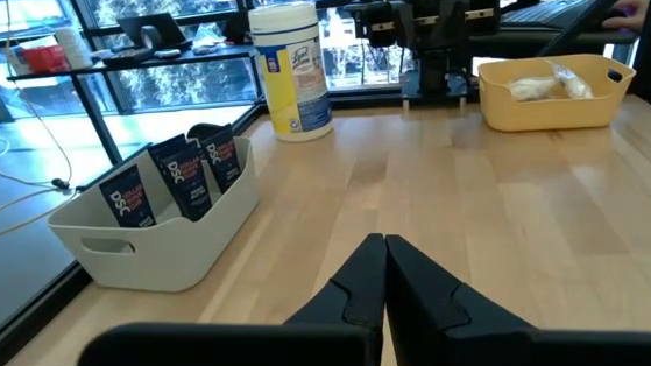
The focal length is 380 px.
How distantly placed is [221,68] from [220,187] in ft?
10.801

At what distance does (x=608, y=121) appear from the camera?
1.736 feet

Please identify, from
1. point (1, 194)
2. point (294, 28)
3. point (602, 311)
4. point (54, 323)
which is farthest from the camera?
point (1, 194)

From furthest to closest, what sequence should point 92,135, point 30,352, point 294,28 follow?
point 92,135
point 294,28
point 30,352

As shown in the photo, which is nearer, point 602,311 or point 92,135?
point 602,311

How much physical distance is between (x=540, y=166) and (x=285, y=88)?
1.279 feet

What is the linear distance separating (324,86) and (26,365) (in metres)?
0.508

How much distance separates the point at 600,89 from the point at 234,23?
2.157 m

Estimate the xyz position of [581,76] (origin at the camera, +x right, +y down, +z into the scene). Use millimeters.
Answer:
(429, -178, 602)

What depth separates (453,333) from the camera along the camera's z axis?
55 mm

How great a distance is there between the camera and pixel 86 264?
371mm

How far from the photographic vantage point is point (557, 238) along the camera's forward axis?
35.2 cm

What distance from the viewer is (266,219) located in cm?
45.8

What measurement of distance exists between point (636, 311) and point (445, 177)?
0.249 m

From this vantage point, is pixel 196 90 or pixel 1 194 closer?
pixel 1 194

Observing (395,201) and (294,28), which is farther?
(294,28)

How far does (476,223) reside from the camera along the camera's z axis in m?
0.393

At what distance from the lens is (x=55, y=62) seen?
2209mm

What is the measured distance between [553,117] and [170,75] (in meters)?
3.723

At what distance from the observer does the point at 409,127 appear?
0.643m

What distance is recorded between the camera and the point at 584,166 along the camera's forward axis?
457mm

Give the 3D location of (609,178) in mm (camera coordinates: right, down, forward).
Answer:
(336, -5, 423)

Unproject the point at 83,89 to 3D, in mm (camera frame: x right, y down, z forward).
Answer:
(-1652, -641, 2652)
